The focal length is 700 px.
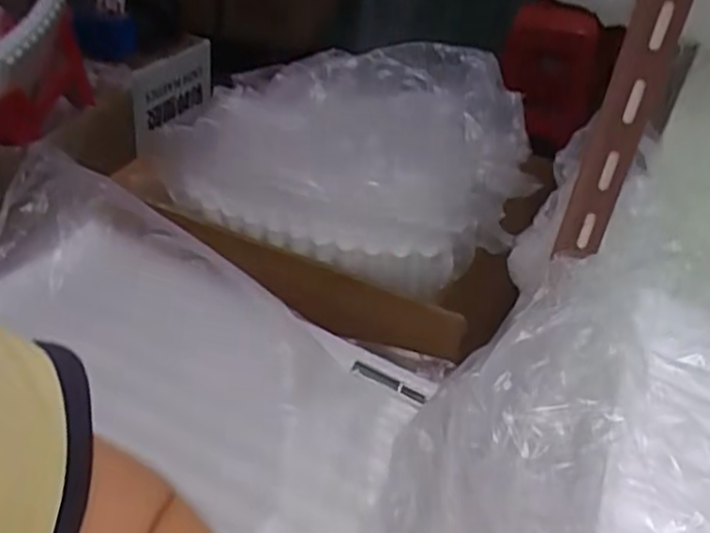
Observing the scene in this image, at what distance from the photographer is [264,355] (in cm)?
57.4

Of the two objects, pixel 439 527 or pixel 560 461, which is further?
pixel 560 461

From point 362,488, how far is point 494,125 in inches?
19.01

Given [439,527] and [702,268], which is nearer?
[439,527]

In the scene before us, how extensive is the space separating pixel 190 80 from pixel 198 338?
176.6 centimetres

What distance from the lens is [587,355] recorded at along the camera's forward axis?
401 millimetres

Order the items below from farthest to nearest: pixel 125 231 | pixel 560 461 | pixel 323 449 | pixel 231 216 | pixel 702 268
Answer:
pixel 231 216 → pixel 125 231 → pixel 323 449 → pixel 702 268 → pixel 560 461

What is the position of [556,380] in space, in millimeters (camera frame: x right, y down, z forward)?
(114, 64, 393)

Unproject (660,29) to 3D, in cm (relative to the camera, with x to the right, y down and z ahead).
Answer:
(18.7, -14.5, 42.6)

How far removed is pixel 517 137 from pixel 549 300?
0.452 meters

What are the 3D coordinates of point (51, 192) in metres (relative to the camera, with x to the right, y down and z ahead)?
(-0.280, -0.068, 0.643)

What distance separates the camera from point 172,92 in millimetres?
2169

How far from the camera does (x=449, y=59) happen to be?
0.845m

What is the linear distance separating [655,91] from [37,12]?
1423 millimetres

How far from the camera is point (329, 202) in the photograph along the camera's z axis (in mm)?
696

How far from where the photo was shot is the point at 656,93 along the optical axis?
0.449 metres

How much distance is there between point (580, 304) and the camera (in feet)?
1.380

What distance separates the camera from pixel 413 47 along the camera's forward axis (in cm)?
83.6

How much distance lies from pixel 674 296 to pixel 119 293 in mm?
464

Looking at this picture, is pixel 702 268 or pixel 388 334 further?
pixel 388 334

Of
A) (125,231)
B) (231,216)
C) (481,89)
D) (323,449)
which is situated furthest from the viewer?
(481,89)

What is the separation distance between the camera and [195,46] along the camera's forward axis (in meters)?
2.052

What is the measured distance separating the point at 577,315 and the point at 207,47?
6.020 feet
